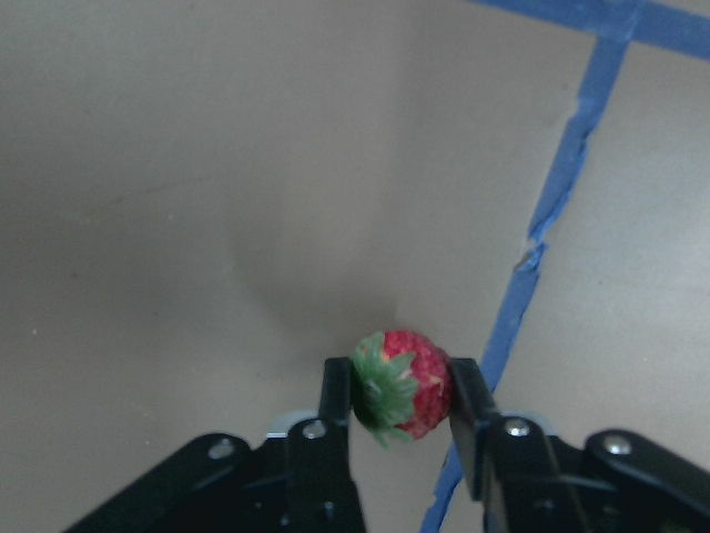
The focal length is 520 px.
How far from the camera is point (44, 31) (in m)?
0.11

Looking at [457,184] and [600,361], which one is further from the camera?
[600,361]

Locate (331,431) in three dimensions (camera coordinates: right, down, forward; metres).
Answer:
(-0.007, 0.036, 0.113)

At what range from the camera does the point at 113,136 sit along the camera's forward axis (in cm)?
12.5

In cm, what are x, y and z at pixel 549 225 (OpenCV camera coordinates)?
(5.8, -1.2, 16.1)

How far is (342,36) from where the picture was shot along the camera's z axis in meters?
0.13

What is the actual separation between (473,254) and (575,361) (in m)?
0.06

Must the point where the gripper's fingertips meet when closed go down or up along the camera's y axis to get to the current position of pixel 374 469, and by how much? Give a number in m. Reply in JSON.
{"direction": "down", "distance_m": 0.037}

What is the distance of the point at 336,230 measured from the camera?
0.15 metres

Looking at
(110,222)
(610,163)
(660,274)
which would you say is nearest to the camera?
(110,222)

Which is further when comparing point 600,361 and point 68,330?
point 600,361

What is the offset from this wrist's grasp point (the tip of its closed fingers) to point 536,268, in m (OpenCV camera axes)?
(0.044, -0.038, 0.008)

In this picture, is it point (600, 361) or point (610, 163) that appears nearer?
point (610, 163)

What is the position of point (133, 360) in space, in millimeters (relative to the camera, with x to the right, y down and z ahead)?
(-68, 28, 153)

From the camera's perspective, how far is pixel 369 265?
15.4 cm

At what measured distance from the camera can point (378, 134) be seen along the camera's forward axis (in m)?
0.14

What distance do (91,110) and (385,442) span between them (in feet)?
0.38

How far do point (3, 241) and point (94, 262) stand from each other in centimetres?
2.1

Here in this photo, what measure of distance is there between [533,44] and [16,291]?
5.94 inches

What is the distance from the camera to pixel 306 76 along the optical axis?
0.13m

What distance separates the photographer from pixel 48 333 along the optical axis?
144mm

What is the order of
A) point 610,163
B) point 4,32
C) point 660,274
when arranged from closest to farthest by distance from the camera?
point 4,32 < point 610,163 < point 660,274

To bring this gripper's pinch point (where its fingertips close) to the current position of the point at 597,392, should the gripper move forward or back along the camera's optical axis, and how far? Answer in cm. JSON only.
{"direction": "forward", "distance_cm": 3.8}

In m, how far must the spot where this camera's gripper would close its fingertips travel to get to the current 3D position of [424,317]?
0.02

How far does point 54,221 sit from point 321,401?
0.08 meters

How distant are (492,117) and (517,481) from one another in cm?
9.5

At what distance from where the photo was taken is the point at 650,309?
184 millimetres
